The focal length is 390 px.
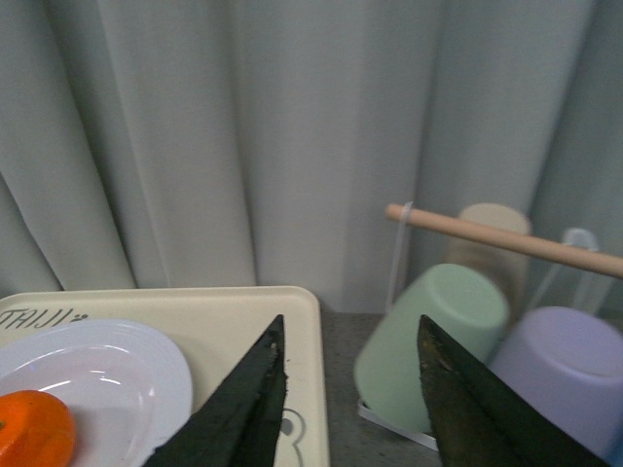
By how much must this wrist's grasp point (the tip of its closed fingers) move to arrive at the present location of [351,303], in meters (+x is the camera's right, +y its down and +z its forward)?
(0.038, 0.052, 0.343)

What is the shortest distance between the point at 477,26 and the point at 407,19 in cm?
6.9

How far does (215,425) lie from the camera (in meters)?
0.06

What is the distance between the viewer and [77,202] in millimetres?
379

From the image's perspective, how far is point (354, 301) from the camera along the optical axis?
0.44 meters

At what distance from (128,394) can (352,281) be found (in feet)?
0.81

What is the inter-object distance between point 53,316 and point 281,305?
267 millimetres

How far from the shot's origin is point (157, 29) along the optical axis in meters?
0.28

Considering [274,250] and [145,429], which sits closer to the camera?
[145,429]

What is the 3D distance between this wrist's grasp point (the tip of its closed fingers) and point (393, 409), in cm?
19.2

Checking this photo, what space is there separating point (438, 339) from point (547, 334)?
0.15 m

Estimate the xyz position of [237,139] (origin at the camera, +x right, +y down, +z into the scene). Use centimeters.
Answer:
(-7.0, -9.2, 36.1)

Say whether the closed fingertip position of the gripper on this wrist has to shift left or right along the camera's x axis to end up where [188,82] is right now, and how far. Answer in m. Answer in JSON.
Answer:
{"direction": "left", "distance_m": 0.107}

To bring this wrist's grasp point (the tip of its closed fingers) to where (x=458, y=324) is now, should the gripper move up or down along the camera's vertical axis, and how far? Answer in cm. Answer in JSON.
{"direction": "down", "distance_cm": 2.6}

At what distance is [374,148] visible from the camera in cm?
34.1

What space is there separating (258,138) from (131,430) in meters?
0.28

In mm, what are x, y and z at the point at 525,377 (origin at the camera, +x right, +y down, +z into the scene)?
(113, 74, 203)

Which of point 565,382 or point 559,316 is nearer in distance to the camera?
point 565,382

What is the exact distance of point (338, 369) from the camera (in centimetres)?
38.4

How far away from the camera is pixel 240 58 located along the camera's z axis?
0.33 m

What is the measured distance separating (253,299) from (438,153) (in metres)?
0.26

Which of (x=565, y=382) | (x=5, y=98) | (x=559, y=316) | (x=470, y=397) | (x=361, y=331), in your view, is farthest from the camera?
(x=361, y=331)

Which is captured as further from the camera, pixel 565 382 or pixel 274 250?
pixel 274 250

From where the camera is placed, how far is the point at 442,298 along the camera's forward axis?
227 mm

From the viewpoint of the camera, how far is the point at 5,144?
331mm

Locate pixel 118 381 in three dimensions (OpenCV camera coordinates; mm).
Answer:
(-185, 137, 366)

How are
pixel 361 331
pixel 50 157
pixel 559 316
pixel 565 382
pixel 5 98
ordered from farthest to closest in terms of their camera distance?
pixel 361 331 → pixel 50 157 → pixel 5 98 → pixel 559 316 → pixel 565 382
